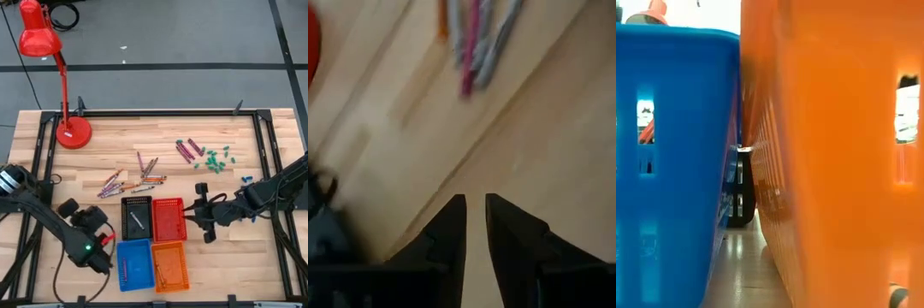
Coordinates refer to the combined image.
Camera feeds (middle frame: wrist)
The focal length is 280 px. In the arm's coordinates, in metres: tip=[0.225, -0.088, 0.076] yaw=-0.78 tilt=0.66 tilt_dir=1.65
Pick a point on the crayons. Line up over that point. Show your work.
Crayons: pixel (474, 32)
Spot straight below the gripper: (536, 192)
Error right in the image ≈ -0.041 m
Error up in the image ≈ 0.117 m
Image right, in the arm's axes = (cos(yaw), sin(yaw)) = (cos(-0.78), sin(-0.78)) = (0.711, -0.703)
Image up, in the arm's axes = (-sin(yaw), cos(yaw)) = (0.703, 0.711)
Move = error right * image right + error up * image up = -0.041 * (0.711, -0.703) + 0.117 * (0.703, 0.711) = (0.053, 0.112) m
New position = tip + move = (0.225, -0.088) + (0.053, 0.112) = (0.278, 0.024) m
Distance to move = sqrt(0.053^2 + 0.112^2) = 0.124 m
Lined up already (within 0.02 m)? 0.124 >= 0.02, so no
